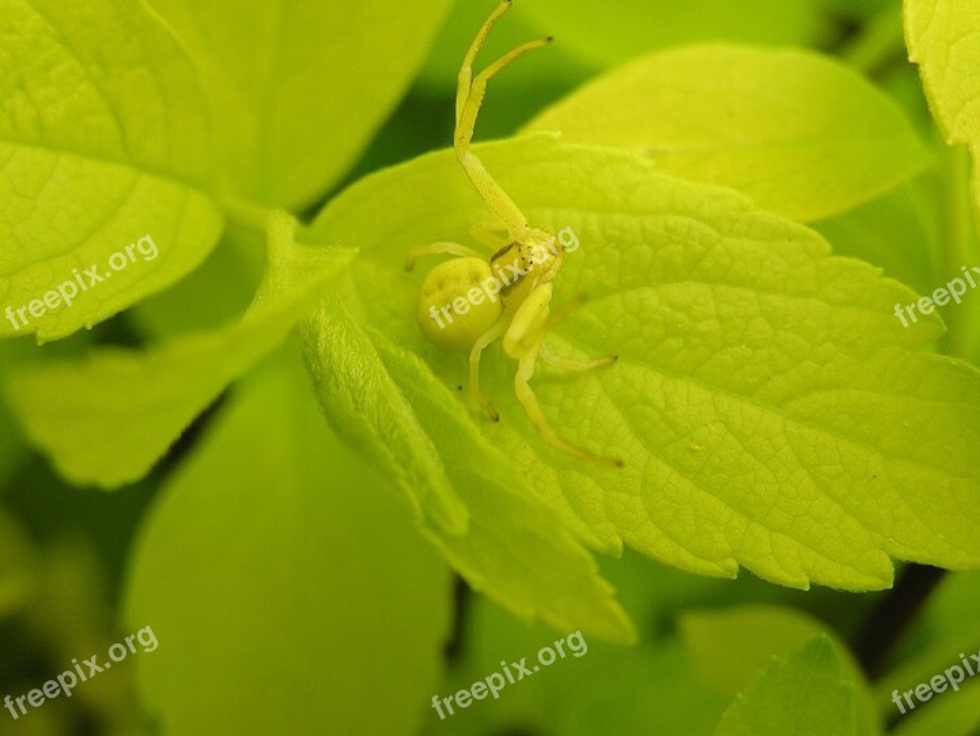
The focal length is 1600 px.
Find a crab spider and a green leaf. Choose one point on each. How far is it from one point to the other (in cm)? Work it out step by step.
Crab spider: at (491, 276), depth ~ 7.3 cm
Green leaf: at (712, 381), depth ~ 6.4 cm
Offset across the image ~ 1.0 cm
Depth offset = 7.3 - 6.4 = 0.9 cm
Total distance = sqrt(offset across the image**2 + depth offset**2) = sqrt(1.0**2 + 0.9**2) = 1.3 cm
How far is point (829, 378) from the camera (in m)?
0.063
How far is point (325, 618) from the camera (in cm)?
7.9
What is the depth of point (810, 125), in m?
0.077
